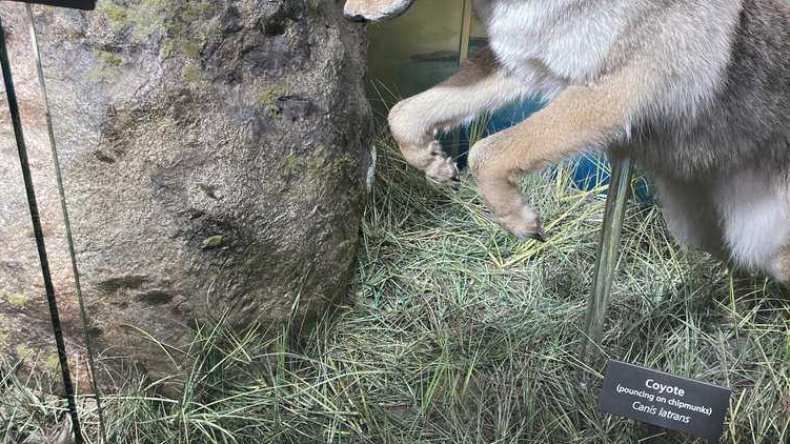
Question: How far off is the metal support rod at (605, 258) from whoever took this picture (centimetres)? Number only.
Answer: 104.4

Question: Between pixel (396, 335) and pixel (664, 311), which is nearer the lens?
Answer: pixel (664, 311)

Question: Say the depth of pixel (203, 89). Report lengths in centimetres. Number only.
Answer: 114.1

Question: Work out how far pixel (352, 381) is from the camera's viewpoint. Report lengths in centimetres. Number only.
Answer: 123.5

